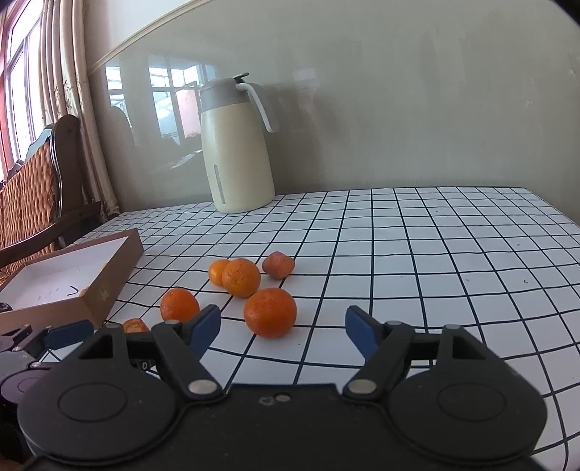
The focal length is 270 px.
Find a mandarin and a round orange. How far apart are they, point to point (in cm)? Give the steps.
Mandarin: at (180, 304), depth ≈ 23.1 cm
Round orange: at (270, 311), depth ≈ 20.3 cm
Offset in the image plane ≈ 8.5 cm
Depth offset = 23.1 - 20.3 = 2.8 cm
Total distance = √(offset in the image plane² + depth offset²) = √(8.5² + 2.8²) = 8.9 cm
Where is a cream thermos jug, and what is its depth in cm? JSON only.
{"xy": [236, 159], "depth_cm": 49.0}
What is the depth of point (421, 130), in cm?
47.9
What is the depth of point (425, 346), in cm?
7.8
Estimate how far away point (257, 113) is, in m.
0.499
